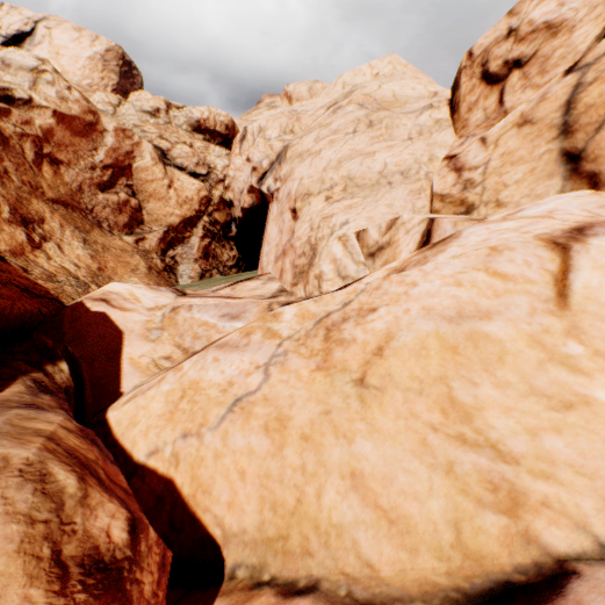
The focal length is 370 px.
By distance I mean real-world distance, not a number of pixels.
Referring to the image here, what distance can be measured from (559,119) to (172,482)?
1006 centimetres

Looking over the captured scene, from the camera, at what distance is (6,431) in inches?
112

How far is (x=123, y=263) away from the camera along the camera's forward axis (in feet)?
56.6

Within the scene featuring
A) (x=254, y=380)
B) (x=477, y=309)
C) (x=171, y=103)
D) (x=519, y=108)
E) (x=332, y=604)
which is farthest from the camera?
(x=171, y=103)

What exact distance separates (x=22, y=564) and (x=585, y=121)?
10292 mm

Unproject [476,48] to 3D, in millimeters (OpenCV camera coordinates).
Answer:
(6260, -9104, 12888)

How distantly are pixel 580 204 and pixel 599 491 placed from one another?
5.12 m

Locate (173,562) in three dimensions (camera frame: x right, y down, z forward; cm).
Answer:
(-157, 320, 469)

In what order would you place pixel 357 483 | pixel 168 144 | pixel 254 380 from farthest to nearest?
pixel 168 144 → pixel 254 380 → pixel 357 483

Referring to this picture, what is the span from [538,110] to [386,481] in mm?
9033

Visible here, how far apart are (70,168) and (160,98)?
947cm

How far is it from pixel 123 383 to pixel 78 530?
21.6 ft

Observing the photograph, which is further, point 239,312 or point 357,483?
point 239,312

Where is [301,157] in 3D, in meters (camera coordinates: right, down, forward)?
(0.00, -6.04, 15.40)

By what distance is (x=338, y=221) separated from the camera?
11200 mm

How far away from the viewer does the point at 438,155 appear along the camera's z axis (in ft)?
41.8

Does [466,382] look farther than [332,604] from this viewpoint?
Yes

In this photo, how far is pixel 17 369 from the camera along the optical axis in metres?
5.51

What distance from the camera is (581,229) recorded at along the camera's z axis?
17.4 ft

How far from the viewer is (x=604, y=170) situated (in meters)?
6.84

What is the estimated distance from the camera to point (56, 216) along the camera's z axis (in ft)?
48.8

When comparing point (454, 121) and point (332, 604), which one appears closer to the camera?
point (332, 604)

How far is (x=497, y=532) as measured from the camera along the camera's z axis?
333 cm
